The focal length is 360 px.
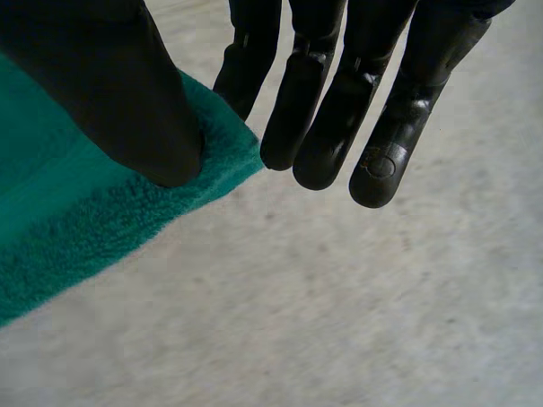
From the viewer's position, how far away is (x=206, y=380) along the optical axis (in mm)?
522

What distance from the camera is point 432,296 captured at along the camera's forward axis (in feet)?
2.206

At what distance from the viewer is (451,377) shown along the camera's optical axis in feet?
2.174

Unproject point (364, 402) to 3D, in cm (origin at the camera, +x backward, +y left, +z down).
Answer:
(-60.0, -15.7, 33.5)

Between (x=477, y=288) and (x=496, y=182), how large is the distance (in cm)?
23.4

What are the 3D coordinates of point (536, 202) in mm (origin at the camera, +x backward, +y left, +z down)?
(-797, -593, -3)

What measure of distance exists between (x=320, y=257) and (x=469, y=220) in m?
0.347

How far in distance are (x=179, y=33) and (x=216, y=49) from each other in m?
0.065

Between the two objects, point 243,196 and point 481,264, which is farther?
point 481,264

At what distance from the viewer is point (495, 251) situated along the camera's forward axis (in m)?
0.740

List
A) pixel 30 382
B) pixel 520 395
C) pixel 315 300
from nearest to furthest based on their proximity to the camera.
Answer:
pixel 30 382 < pixel 315 300 < pixel 520 395

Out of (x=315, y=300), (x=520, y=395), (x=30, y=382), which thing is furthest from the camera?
(x=520, y=395)

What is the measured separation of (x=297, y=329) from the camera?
1.894 ft

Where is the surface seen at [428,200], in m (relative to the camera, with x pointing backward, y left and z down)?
(-0.698, -0.308, -0.006)

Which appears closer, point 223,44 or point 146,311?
point 146,311

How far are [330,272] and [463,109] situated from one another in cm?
47.1

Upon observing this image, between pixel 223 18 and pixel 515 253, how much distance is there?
754mm

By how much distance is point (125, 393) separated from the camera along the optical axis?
1.588 feet

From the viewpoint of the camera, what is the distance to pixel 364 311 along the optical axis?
0.622 metres

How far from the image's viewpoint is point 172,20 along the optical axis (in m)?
0.571

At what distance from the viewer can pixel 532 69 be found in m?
0.851

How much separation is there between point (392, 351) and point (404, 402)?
0.088 meters

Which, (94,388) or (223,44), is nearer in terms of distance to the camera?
(94,388)
